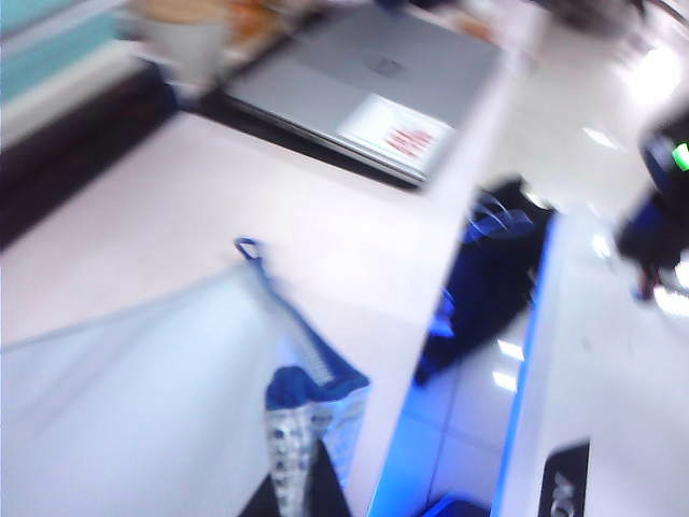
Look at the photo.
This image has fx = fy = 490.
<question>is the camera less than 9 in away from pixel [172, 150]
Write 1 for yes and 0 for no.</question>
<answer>0</answer>
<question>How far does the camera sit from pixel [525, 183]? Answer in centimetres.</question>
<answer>About 114.6 cm.</answer>
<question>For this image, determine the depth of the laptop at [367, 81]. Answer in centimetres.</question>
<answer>It's roughly 56.2 cm from the lens.</answer>
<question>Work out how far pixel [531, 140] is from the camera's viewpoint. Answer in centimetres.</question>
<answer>Roughly 205.2 cm.</answer>
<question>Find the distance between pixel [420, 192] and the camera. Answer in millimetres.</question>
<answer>About 483 mm.</answer>
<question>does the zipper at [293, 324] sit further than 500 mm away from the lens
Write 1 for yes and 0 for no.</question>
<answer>0</answer>
